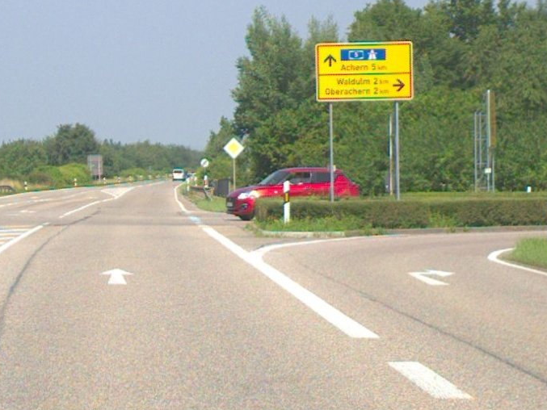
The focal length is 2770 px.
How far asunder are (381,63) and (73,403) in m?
47.2

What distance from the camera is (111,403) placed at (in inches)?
665

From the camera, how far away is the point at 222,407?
1663cm

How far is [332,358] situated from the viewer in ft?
69.0

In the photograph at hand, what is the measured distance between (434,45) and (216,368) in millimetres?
44544

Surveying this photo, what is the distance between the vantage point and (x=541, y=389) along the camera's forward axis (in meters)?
18.1

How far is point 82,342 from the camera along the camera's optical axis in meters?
22.3

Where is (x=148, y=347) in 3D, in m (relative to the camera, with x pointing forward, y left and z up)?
(21.90, 0.99, -1.12)

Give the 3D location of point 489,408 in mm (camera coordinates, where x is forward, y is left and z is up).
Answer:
(16783, -1300, -1224)

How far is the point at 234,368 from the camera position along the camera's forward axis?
1954 cm

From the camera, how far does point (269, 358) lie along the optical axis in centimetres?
2054

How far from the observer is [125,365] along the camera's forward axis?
1990cm

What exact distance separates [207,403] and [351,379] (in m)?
2.10

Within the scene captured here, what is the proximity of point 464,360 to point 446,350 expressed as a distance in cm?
96

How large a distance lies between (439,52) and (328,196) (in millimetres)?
5301

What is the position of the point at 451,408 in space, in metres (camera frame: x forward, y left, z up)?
(16.75, -1.07, -1.22)

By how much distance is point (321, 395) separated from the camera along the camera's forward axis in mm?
17599
